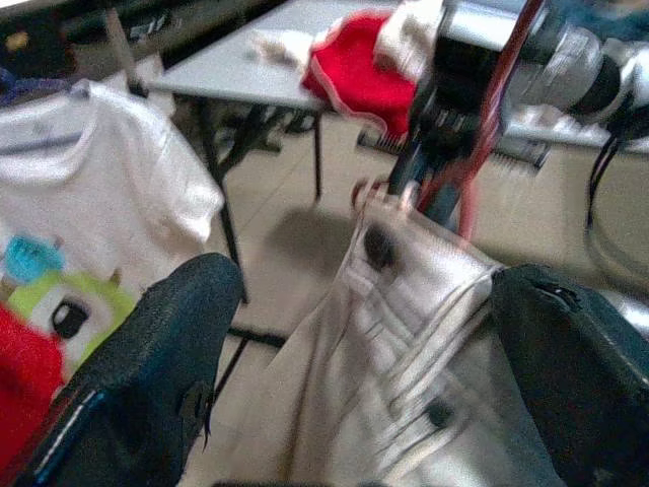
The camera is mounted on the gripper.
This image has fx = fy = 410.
(1) Give me the depth of point (x=554, y=292). [centimeters] Return JSON.
Solution: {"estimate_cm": 7.8}
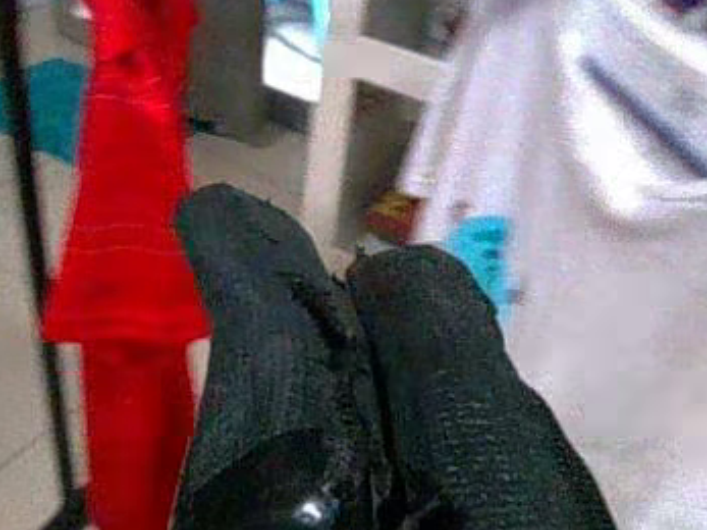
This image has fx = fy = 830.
(2) Give me the depth of point (x=3, y=11). [centimeters] Return JSON.
Solution: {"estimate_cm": 62.5}
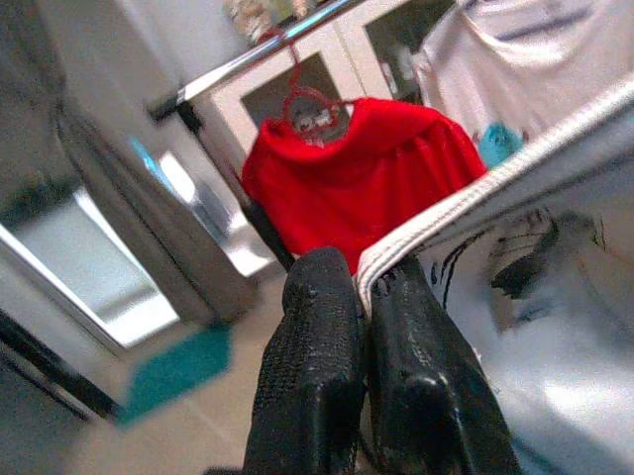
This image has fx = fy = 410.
(3) Give me the depth of point (x=564, y=162). [centimeters] Return JSON.
Solution: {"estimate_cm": 6.7}
